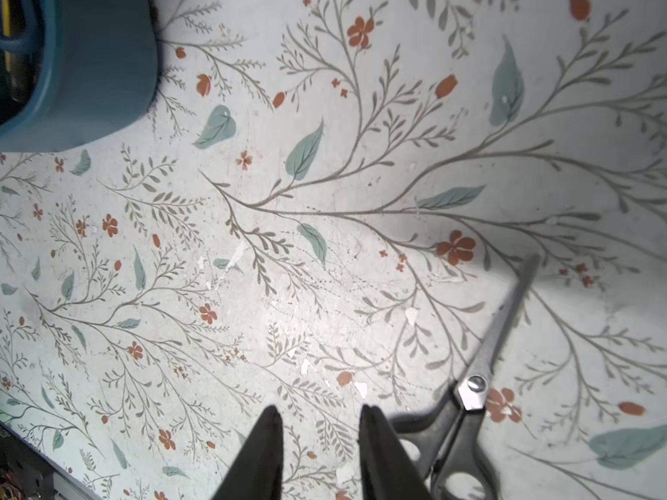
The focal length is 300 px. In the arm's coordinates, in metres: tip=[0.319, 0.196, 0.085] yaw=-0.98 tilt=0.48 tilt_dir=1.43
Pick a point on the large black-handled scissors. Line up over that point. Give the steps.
Large black-handled scissors: at (442, 431)
Going straight down, the gripper lands at: (376, 330)
Error right in the image ≈ 0.036 m
Error up in the image ≈ -0.043 m
Image right, in the arm's axes = (cos(yaw), sin(yaw)) = (cos(-0.98), sin(-0.98)) = (0.557, -0.830)
Image up, in the arm's axes = (-sin(yaw), cos(yaw)) = (0.830, 0.557)
Move = error right * image right + error up * image up = 0.036 * (0.557, -0.830) + (-0.043) * (0.830, 0.557) = (-0.016, -0.054) m
Goal = tip + move = (0.319, 0.196) + (-0.016, -0.054) = (0.303, 0.142) m
Distance to move = sqrt((-0.016)^2 + (-0.054)^2) = 0.056 m
Already lined up (within 0.02 m)? 0.056 >= 0.02, so no
